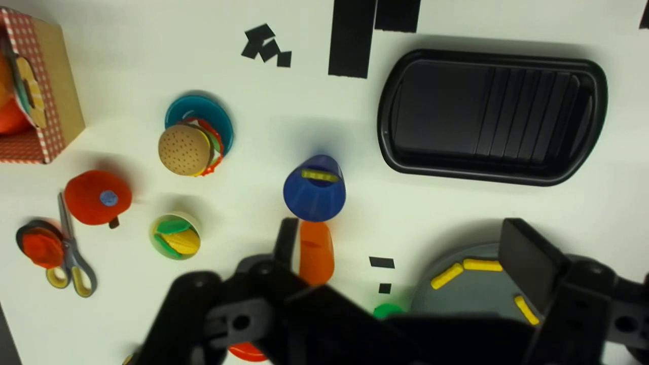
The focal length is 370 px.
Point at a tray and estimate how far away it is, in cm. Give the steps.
Position in the image: (441, 112)
Edge pixels: (378, 107), (602, 126)
Apparent size = sqrt((602 - 378)^2 + (126 - 107)^2) = 225 px
Actual size ≈ 26.0 cm
Distance = focal length * actual size / apparent size = 370 * 26.0 / 225 = 42.8 cm
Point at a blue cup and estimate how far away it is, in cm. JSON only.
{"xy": [314, 199], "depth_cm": 50.9}
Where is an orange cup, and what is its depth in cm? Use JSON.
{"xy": [318, 255], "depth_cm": 52.3}
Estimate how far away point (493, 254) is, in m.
0.536
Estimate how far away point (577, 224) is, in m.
0.513
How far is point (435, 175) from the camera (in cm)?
48.6
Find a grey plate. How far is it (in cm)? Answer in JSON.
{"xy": [464, 297], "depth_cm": 57.3}
